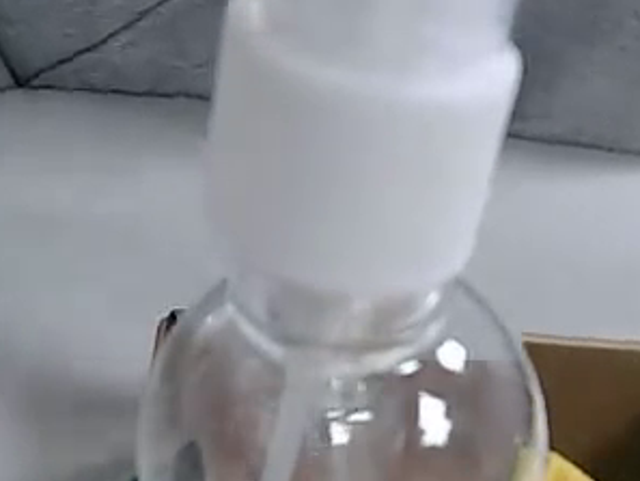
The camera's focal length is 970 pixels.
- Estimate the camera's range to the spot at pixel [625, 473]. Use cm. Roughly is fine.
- approximately 28 cm
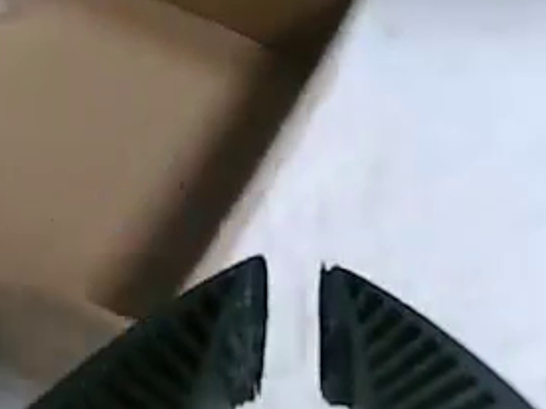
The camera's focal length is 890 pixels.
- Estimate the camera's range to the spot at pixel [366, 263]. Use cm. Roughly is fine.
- approximately 29 cm
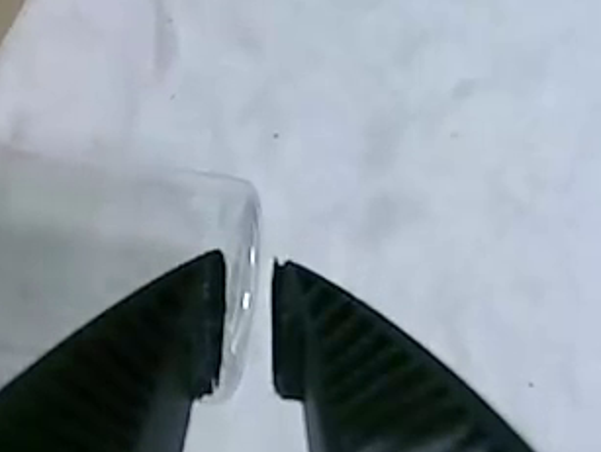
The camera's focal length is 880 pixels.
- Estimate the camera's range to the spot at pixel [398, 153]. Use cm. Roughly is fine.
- approximately 22 cm
